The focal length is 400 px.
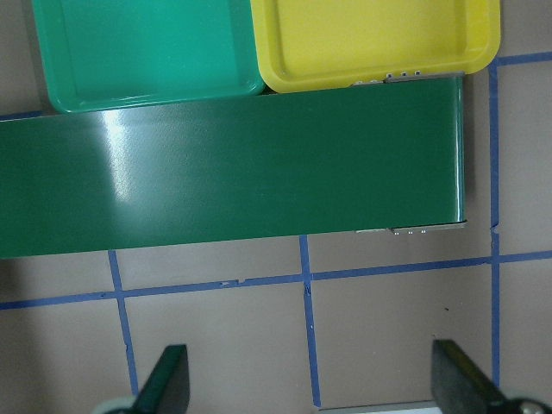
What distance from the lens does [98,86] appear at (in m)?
0.480

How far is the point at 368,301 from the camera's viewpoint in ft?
1.711

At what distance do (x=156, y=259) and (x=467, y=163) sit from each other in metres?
0.407

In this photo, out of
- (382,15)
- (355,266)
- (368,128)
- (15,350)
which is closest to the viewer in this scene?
(368,128)

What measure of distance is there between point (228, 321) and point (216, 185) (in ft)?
0.669

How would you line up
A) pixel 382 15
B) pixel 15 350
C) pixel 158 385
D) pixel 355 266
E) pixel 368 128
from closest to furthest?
pixel 158 385, pixel 368 128, pixel 382 15, pixel 355 266, pixel 15 350

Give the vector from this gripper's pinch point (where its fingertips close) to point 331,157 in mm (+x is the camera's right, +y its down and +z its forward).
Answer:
(44, -110, 259)

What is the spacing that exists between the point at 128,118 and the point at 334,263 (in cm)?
29.6

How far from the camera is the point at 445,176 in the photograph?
0.420 m

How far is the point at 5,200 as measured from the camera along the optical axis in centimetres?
42.9

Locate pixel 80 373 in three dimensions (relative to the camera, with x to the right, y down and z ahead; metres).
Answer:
(-0.272, 0.230, 0.552)

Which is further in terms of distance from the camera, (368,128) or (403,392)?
(403,392)

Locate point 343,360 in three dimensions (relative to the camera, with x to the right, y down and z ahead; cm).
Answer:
(8.8, 20.6, 53.8)

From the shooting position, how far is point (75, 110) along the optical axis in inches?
18.33

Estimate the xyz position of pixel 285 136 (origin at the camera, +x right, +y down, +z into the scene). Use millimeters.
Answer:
(8, -73, 417)

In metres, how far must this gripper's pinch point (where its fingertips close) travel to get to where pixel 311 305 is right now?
0.373

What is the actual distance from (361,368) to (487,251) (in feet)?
0.735

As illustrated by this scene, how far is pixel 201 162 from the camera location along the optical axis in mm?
423

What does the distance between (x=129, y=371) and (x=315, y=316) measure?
265 millimetres

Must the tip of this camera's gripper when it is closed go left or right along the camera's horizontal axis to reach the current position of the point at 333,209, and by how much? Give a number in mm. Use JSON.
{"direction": "right", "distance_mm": 47}

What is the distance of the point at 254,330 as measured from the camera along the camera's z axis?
53.3 centimetres

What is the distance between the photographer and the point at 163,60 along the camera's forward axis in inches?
18.62

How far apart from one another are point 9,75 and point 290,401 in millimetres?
550

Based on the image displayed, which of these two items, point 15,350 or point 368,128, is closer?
point 368,128

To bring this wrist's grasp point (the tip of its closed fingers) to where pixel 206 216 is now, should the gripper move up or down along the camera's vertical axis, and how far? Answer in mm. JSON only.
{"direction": "up", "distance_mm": 48}

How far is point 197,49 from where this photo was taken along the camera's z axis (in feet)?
1.541

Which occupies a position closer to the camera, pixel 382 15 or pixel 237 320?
pixel 382 15
